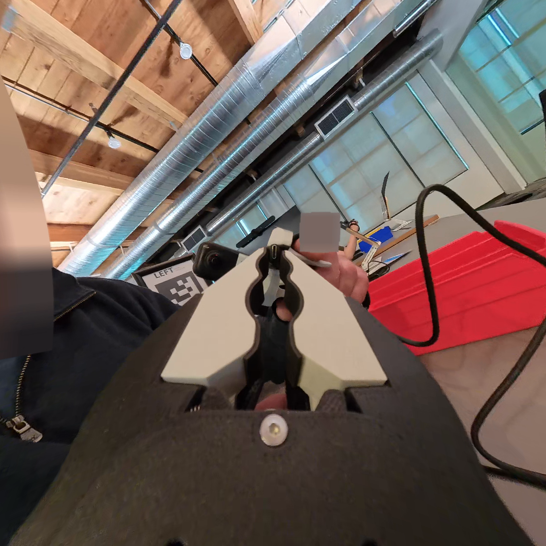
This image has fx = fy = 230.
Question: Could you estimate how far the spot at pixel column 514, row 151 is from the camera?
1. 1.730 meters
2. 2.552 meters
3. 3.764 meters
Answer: 3.

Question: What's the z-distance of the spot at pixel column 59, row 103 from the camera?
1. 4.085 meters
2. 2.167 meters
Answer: 2.

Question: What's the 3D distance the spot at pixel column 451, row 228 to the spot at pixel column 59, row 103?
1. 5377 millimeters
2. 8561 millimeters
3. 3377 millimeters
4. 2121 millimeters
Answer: 3.

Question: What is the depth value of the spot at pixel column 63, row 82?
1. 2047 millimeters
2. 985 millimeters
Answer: 1.

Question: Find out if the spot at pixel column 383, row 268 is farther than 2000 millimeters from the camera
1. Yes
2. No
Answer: 2.

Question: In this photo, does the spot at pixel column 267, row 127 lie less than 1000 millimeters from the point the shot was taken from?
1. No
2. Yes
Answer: 1.

